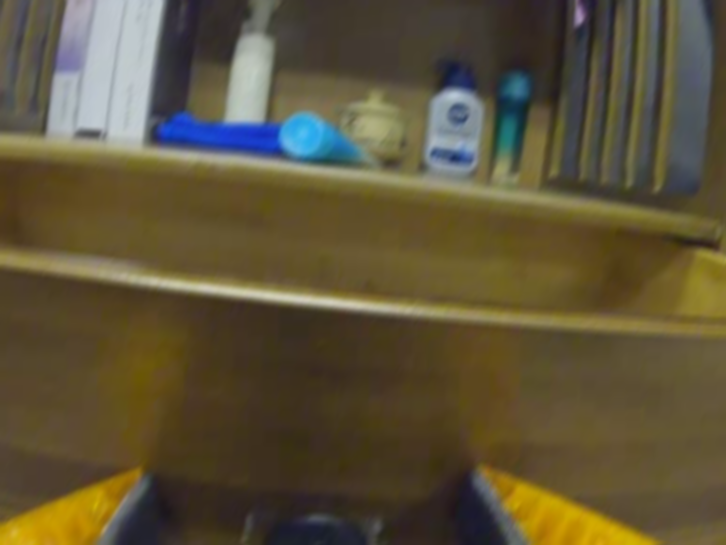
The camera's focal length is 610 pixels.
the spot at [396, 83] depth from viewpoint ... 0.632 m
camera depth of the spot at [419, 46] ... 0.624 m
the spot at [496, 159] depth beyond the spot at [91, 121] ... 0.178 m
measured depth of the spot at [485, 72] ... 0.641 m
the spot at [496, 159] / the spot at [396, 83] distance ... 0.145 m
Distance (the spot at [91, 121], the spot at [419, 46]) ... 0.362 m
